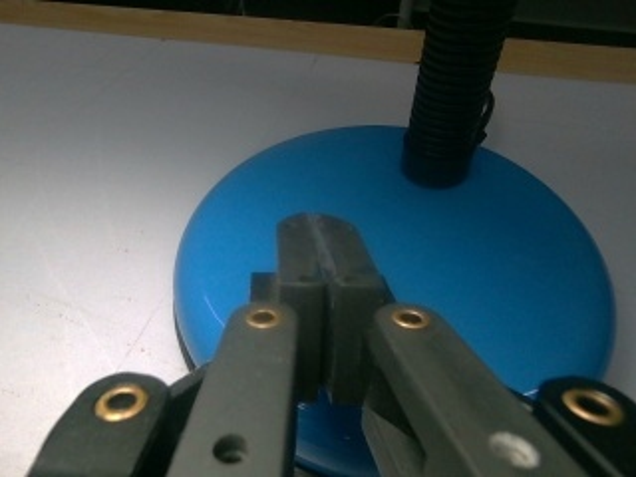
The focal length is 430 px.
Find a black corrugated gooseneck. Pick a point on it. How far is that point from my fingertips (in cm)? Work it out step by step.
Where the fingertips would meet: pixel (311, 263), depth ≈ 11.2 cm
Black corrugated gooseneck: pixel (466, 22), depth ≈ 12.0 cm
Ahead = object depth - fingertip depth = 12.0 - 11.2 = 0.8 cm
Right of the fingertips ≈ 4.4 cm
Down from the fingertips ≈ -6.7 cm
Total distance = √(ahead² + right² + down²) = √(0.8² + 4.4² + (-6.7)²) = 8.1 cm
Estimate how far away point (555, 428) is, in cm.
5.4
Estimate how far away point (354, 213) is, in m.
0.15
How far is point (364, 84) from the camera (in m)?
0.26
